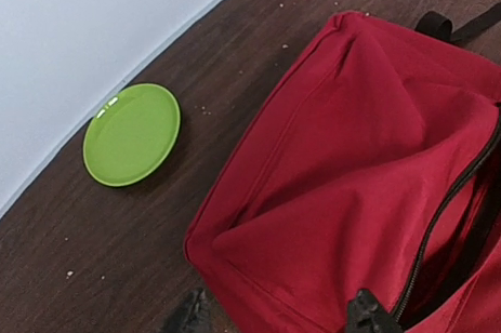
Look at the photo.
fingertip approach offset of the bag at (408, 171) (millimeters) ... 106
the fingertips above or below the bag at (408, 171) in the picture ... below
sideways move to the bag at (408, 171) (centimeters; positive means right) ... +7
